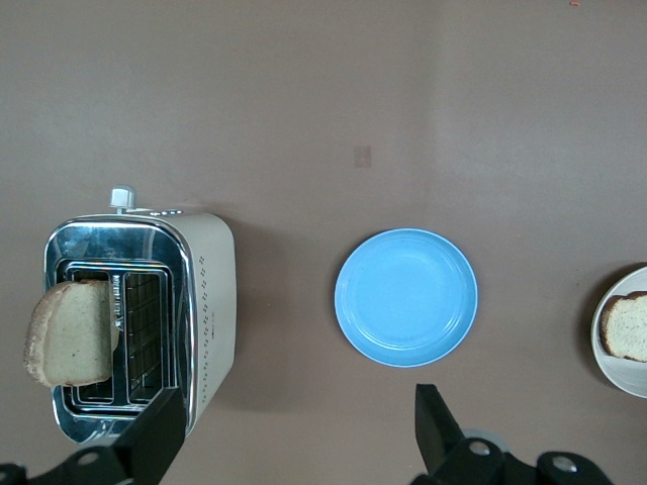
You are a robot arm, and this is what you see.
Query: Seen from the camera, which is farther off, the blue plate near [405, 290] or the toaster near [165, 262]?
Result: blue plate
